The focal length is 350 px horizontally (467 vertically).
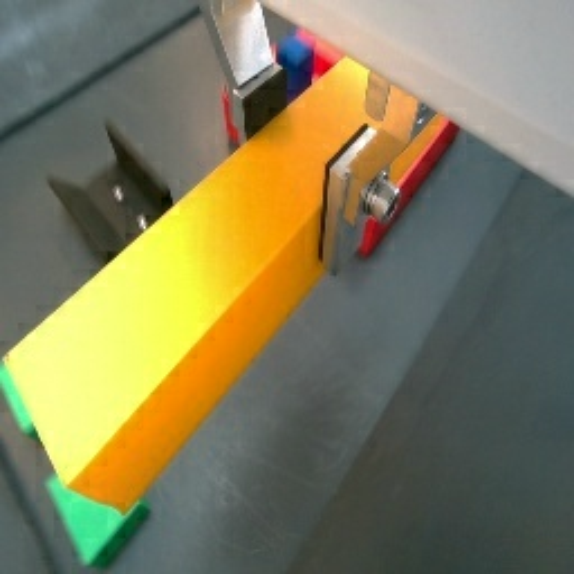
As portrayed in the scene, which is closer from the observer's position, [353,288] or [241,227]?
[241,227]

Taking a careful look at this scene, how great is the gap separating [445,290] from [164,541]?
32.6cm

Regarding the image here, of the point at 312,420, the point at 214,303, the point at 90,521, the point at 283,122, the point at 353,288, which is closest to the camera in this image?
the point at 214,303

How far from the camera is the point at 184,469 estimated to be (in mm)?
301

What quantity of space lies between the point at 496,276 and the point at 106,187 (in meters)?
0.445

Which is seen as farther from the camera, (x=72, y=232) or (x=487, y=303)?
(x=72, y=232)

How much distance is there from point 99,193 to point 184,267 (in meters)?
0.378

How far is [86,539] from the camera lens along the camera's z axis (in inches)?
9.94

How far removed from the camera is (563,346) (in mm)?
250

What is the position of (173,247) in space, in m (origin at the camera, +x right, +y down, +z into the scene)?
(-0.034, -0.009, 0.111)

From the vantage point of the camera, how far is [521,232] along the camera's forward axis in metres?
0.366

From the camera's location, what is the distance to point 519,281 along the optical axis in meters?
0.318

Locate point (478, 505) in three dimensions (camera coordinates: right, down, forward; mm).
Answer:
(121, 100, 211)

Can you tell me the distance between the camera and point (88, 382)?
0.305 ft

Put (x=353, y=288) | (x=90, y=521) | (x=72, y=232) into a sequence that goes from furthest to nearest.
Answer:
1. (x=72, y=232)
2. (x=353, y=288)
3. (x=90, y=521)

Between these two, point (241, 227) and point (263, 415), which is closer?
point (241, 227)

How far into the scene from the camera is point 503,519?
19.9cm

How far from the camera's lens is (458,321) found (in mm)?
333

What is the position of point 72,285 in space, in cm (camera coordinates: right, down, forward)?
(-22.6, -0.1, 37.7)

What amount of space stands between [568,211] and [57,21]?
2.190ft

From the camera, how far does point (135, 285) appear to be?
0.105 metres

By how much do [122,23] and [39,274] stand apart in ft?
1.108
